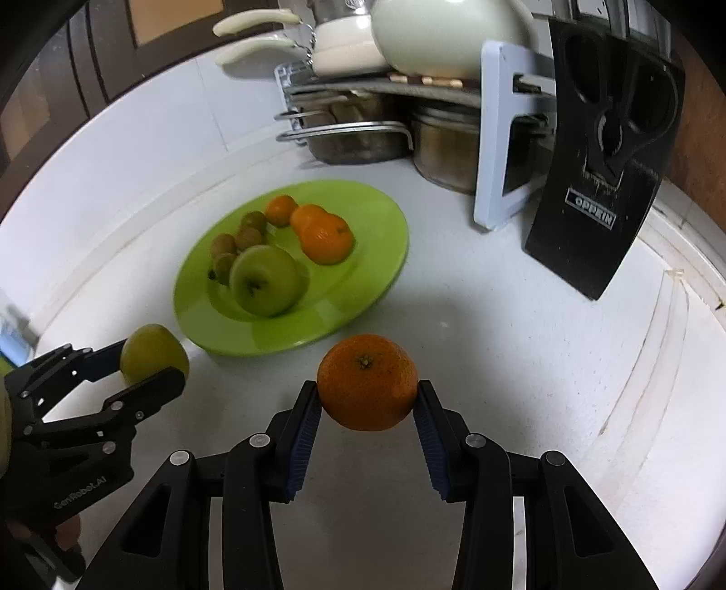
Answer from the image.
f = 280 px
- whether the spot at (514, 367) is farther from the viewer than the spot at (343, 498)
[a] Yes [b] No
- a
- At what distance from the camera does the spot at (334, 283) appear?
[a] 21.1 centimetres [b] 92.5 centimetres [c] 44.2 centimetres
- a
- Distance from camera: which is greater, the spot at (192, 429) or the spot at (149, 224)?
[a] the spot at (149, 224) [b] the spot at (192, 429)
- a
